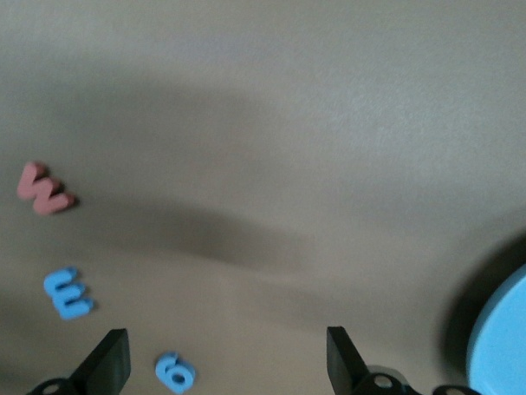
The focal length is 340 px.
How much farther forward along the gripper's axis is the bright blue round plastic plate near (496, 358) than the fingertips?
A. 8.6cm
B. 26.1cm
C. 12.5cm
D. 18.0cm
A. 8.6cm

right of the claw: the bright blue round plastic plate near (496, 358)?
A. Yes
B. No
A. Yes

